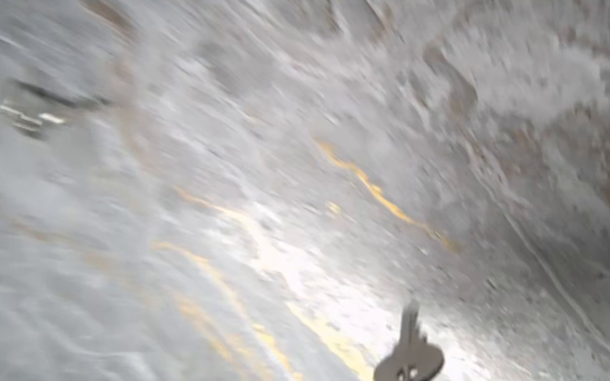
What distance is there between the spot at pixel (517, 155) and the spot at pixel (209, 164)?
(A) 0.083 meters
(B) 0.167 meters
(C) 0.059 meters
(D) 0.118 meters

D

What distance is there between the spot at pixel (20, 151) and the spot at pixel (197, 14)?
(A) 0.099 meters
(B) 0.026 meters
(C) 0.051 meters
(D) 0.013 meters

A

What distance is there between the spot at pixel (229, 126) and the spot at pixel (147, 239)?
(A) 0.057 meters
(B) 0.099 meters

A

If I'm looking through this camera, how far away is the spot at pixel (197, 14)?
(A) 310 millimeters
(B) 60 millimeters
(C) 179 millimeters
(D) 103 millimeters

C

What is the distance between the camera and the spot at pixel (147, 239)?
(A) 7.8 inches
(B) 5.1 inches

A

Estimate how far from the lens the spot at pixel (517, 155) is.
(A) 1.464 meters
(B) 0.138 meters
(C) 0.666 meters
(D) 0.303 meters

B

